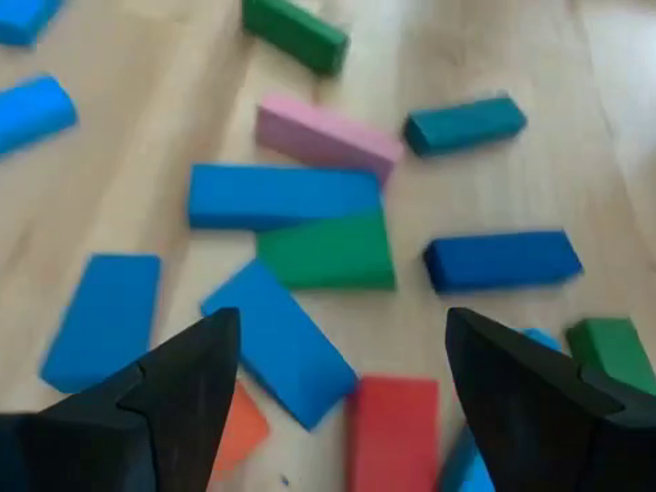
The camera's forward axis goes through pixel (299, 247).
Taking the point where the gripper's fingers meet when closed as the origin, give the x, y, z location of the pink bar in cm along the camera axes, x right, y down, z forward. [-0.8, -7.4, 10.6]
